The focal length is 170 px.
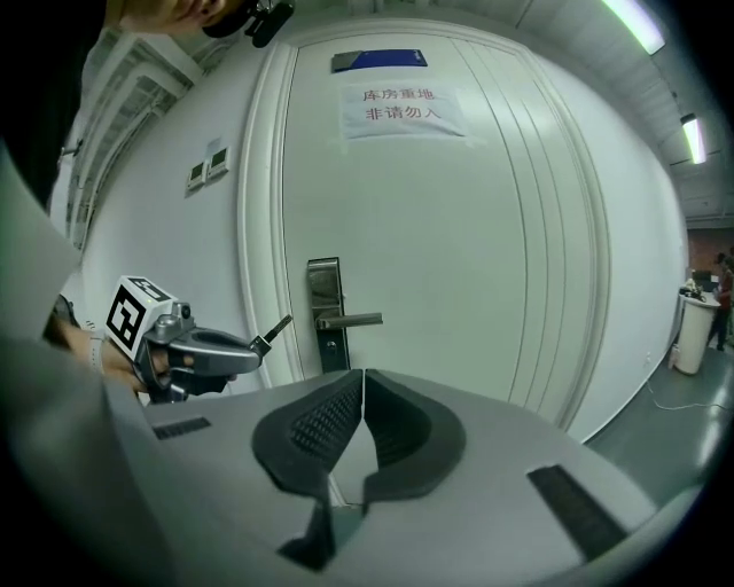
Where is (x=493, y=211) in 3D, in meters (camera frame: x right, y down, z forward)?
(0.290, -0.180, 0.328)

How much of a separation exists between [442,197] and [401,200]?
0.295 ft

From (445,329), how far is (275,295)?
15.90 inches

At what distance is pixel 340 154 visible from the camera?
0.34 m

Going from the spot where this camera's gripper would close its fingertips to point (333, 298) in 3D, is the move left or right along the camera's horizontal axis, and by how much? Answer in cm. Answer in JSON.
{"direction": "left", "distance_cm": 6.8}

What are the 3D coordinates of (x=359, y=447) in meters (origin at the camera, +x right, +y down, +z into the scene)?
(-0.025, 0.484, 0.422)

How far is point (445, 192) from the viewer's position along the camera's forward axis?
335 millimetres

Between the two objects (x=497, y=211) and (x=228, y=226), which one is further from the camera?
(x=228, y=226)

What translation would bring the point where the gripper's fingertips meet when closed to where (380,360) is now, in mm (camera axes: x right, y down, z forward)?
(36, 113, 282)

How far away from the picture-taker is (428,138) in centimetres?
32.1

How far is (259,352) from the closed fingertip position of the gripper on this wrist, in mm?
150

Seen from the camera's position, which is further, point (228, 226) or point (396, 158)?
point (228, 226)

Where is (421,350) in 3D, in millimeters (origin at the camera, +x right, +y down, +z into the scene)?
(124, 140, 379)

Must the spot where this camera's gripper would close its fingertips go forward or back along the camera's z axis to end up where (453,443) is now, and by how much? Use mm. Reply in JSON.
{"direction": "back", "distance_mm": 64}

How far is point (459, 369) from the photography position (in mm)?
376

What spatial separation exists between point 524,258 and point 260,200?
2.147ft

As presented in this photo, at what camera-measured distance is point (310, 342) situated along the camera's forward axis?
399 mm

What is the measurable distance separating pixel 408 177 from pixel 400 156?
0.06m

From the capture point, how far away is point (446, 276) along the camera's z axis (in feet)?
1.17

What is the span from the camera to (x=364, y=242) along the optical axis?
36.4 centimetres

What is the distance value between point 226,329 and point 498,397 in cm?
79.4

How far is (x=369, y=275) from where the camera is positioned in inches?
14.59

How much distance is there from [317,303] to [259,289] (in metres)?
0.15

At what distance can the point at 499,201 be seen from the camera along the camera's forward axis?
32.3 centimetres
